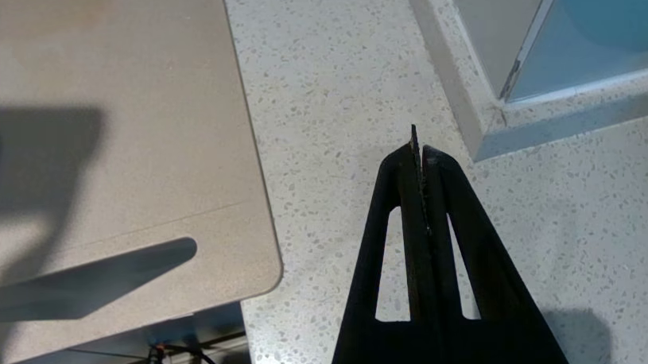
Out of the surface at <647, 220> and the surface at <343, 40>, closest to the camera is the surface at <647, 220>.
Seen from the camera, the surface at <128, 142> lies at a depth of 34 centimetres.
Checking the surface at <258, 17> against the surface at <608, 176>, the farther from the camera turns out to be the surface at <258, 17>.
The photo places the surface at <110, 187> at a depth of 34 centimetres.
